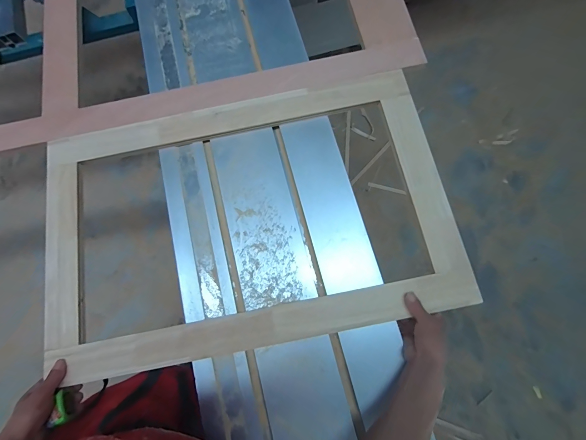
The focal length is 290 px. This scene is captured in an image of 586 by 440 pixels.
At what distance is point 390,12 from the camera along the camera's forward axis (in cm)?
67.2

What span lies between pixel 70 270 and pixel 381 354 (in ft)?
2.062

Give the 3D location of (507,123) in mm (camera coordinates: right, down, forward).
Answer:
(1170, -530, 1576)

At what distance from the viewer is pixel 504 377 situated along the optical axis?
128.2 cm

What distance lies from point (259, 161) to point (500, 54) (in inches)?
72.99

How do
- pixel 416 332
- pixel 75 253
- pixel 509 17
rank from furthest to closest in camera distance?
pixel 509 17 > pixel 75 253 > pixel 416 332

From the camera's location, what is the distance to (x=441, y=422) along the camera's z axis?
4.120 feet

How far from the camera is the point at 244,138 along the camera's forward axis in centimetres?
63.4

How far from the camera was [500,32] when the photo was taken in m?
1.692

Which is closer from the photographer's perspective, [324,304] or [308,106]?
[324,304]

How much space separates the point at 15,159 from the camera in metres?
1.473

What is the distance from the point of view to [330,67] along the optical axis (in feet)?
2.128

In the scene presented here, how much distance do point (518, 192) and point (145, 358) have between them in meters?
1.799

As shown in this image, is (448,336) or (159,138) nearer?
(159,138)

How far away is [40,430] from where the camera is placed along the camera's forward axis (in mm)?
461

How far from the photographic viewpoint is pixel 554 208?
1478 millimetres

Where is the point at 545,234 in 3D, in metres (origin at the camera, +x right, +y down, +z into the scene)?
(1.252, 0.071, 1.440)

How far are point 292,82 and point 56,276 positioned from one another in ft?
2.091

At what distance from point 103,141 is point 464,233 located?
1.510 meters

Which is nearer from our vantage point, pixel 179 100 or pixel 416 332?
pixel 416 332

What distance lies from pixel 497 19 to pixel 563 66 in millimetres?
484

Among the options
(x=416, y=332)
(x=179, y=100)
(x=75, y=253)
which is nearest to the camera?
(x=416, y=332)

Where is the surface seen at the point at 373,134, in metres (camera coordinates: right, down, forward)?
(0.425, -0.457, 1.525)
